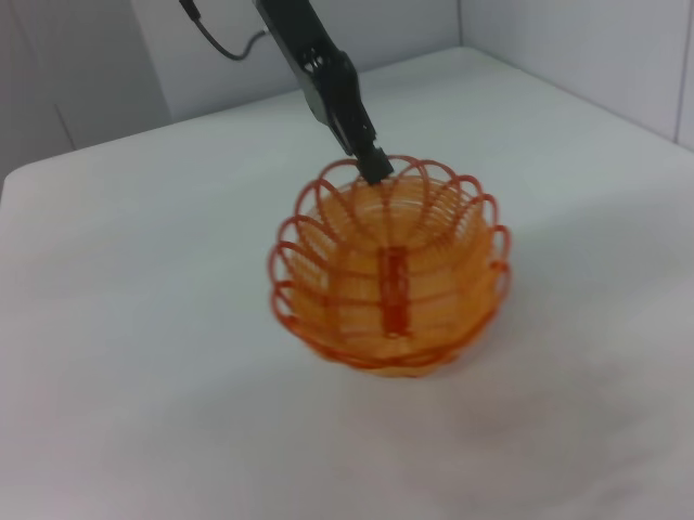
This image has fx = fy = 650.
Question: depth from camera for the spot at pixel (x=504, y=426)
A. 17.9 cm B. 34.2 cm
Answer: B. 34.2 cm

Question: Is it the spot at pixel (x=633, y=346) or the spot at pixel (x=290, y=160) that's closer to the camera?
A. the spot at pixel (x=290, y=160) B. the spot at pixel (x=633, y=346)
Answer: B. the spot at pixel (x=633, y=346)

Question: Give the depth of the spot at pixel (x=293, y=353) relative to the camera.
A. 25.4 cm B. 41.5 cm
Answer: B. 41.5 cm

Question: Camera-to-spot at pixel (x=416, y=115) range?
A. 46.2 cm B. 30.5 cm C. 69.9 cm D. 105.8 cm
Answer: C. 69.9 cm

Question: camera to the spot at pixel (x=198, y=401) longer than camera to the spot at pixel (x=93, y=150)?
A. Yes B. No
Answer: B. No

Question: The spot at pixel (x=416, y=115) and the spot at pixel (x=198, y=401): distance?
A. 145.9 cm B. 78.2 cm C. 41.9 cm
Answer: C. 41.9 cm

